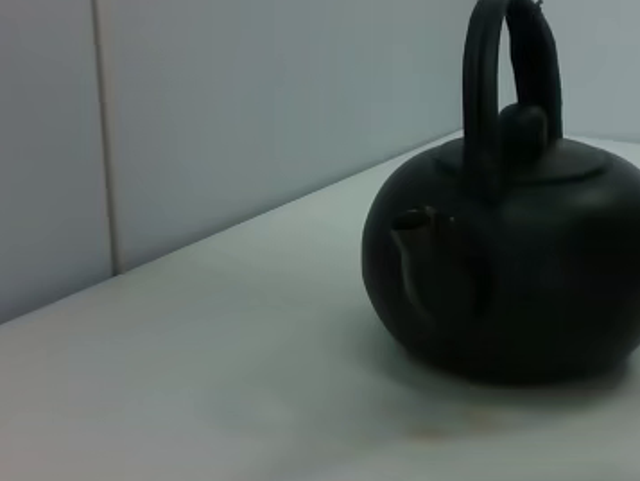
- range the teapot at (x=520, y=255) to the surface at (x=174, y=8) (cm): 27
- viewer distance to the surface at (x=174, y=8) (cm): 58
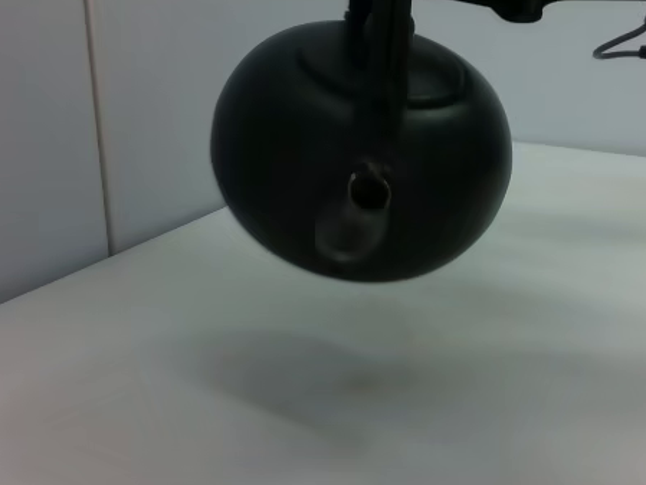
- range the surface at (x=121, y=246) to the teapot at (x=358, y=160) (cm): 32
- viewer distance to the teapot at (x=358, y=160) (cm): 30
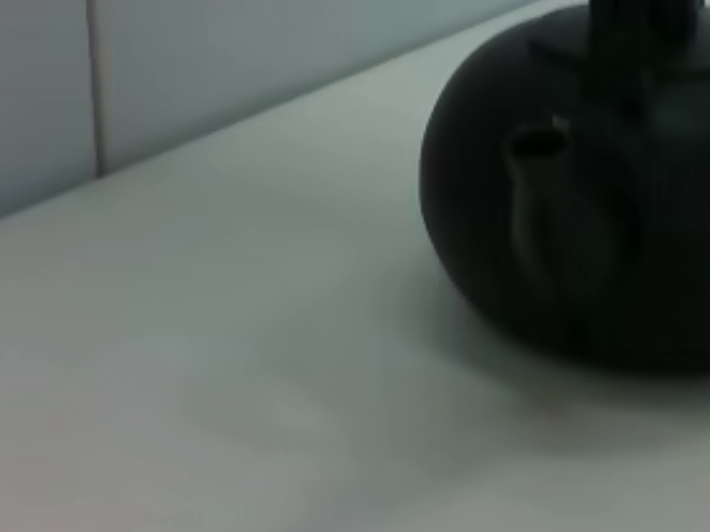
- range the surface at (x=346, y=29) to the teapot at (x=663, y=191) (cm): 32
- viewer distance to the surface at (x=84, y=264) (cm): 51
